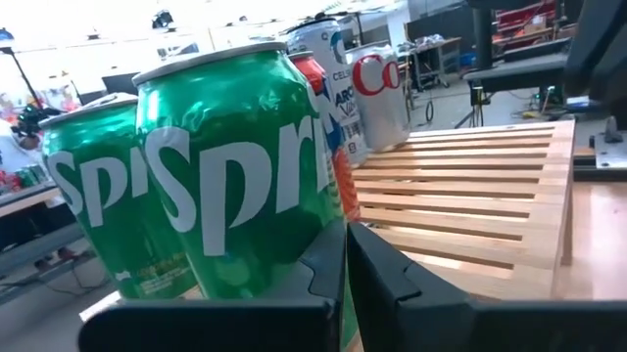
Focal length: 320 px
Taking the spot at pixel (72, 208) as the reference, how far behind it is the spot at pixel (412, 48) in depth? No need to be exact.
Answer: 4847 millimeters behind.
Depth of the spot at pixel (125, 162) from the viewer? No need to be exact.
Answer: It's roughly 164 millimeters from the lens.
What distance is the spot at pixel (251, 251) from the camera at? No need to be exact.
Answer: Approximately 101 millimeters.
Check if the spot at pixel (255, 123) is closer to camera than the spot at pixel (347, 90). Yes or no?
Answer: yes
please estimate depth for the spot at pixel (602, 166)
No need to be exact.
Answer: It's about 506 millimeters away.
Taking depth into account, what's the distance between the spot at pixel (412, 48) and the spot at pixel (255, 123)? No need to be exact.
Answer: I'd say 5560 millimeters.
